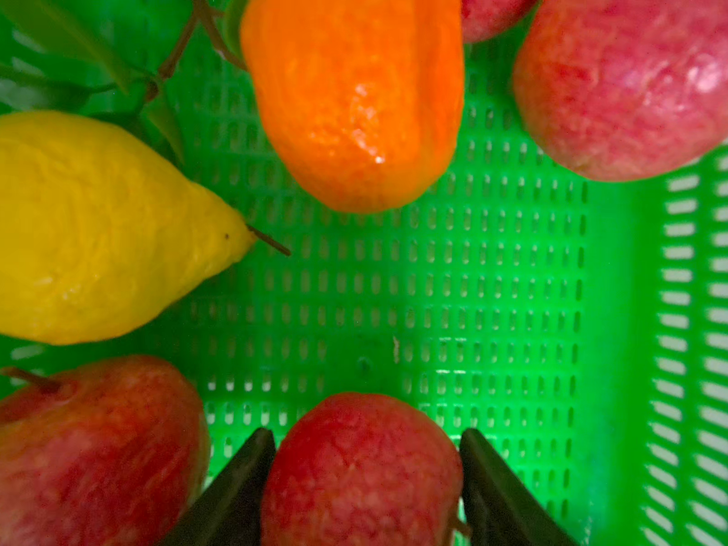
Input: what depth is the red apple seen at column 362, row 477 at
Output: 6.3cm
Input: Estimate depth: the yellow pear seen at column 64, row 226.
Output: 6.3cm
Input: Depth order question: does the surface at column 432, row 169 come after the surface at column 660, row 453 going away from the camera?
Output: nope
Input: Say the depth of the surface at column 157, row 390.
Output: 8.2cm
